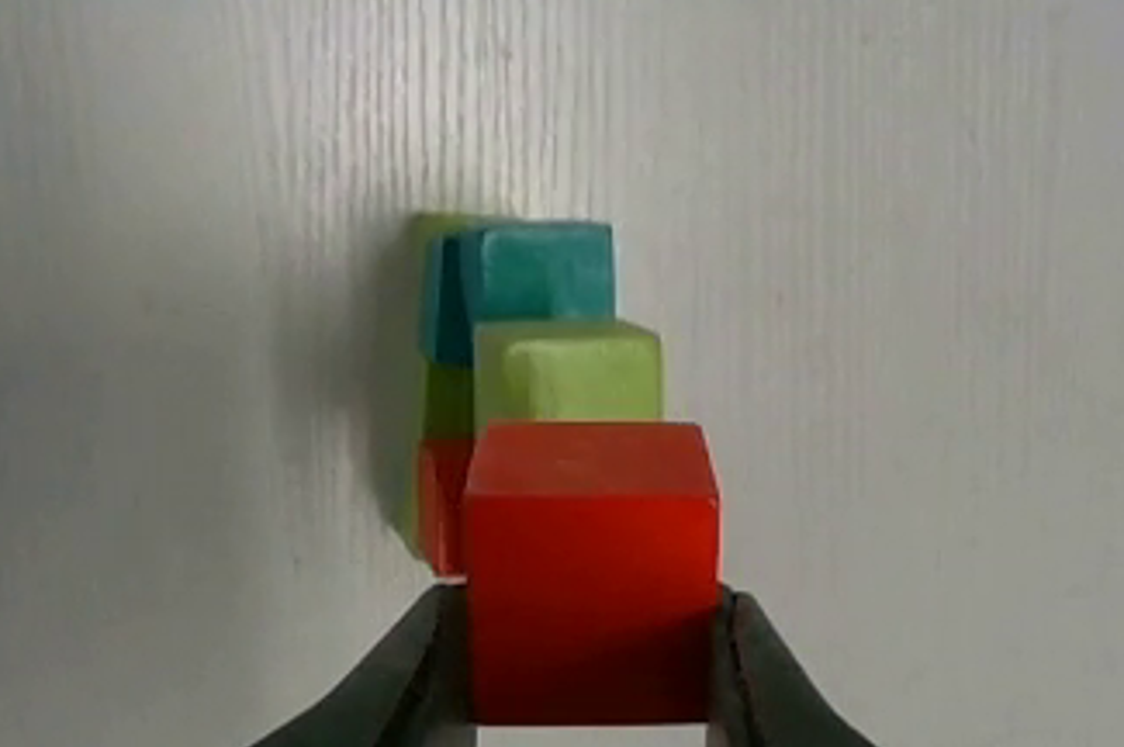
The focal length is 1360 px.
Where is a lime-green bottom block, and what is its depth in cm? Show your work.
Pixel: (541, 368)
Edge pixels: (475, 376), (662, 376)
Apparent span = 662 - 475 = 187 px
True span: about 2.8 cm
Distance from the camera = focal length * true span / apparent span = 1360 * 2.8 / 187 = 20.4 cm
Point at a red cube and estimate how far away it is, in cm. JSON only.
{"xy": [589, 520], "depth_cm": 13.3}
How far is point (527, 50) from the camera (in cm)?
30.4
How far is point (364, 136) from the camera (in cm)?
29.6
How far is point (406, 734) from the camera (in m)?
0.10
